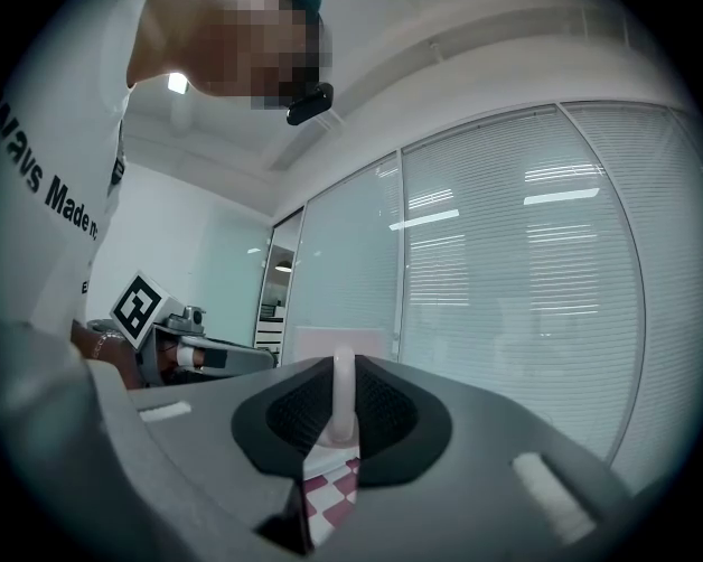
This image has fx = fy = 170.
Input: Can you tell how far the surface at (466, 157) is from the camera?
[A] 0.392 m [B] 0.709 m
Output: B
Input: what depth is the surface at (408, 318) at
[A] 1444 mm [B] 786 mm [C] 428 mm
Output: B
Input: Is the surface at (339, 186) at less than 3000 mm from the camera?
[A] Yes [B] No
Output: A
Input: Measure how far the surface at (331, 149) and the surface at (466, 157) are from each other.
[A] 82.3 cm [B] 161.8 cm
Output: B
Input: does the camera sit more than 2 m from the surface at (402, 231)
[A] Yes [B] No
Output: B
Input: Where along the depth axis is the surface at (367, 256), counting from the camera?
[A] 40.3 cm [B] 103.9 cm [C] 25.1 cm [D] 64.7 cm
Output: B
